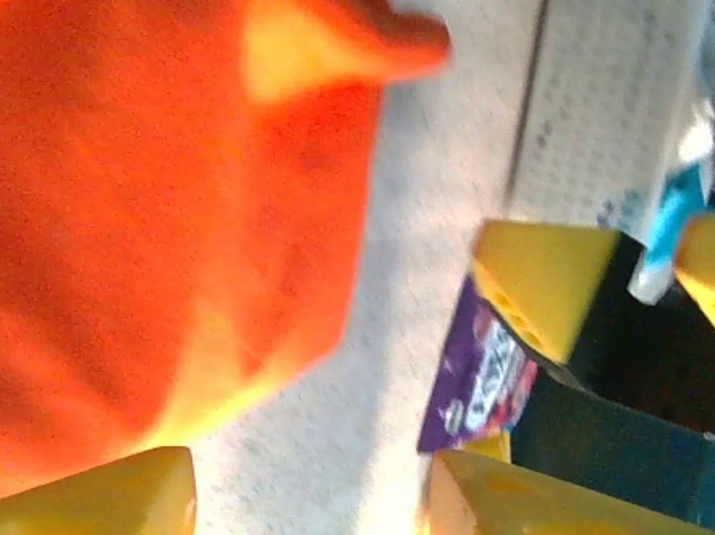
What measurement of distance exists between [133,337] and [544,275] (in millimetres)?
155

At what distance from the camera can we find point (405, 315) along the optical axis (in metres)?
0.40

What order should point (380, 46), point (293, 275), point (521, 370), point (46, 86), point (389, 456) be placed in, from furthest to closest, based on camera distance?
point (521, 370), point (389, 456), point (293, 275), point (380, 46), point (46, 86)

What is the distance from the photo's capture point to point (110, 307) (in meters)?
0.16

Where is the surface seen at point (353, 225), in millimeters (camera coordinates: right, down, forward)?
(-2, -17, 262)

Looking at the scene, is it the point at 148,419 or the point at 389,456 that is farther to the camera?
the point at 389,456

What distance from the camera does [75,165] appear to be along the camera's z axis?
0.485 ft

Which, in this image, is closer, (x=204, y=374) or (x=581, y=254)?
(x=204, y=374)

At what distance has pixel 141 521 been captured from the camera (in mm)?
68

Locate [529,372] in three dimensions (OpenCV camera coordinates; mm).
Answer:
(141, 86, 535)

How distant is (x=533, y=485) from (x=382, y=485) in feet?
1.28

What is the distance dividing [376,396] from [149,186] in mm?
268

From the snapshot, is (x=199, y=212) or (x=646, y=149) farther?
(x=646, y=149)

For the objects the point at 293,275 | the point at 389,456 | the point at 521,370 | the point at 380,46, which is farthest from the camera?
the point at 521,370

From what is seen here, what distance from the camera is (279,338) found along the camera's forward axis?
0.739 ft

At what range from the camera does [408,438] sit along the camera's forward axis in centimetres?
46.1

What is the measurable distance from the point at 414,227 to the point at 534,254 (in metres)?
0.14

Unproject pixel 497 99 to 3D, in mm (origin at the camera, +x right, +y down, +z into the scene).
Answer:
(92, -111, 421)

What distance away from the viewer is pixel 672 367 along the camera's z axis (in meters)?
0.24

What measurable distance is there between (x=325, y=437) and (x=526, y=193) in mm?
227

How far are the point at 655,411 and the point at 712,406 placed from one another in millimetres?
20

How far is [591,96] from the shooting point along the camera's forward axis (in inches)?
16.25

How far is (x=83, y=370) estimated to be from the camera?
159mm
